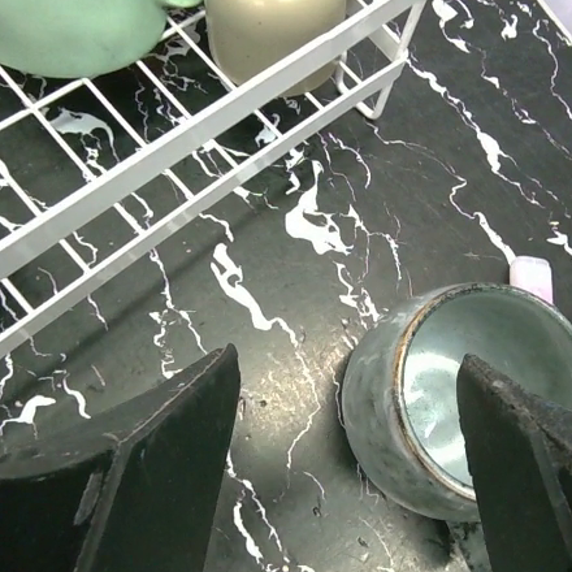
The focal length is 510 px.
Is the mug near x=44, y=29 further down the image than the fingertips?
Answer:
no
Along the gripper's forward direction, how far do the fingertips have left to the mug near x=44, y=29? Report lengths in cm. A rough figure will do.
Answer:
14 cm
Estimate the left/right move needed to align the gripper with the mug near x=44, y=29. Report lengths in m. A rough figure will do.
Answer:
0.13 m to the left
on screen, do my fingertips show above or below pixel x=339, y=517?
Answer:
above
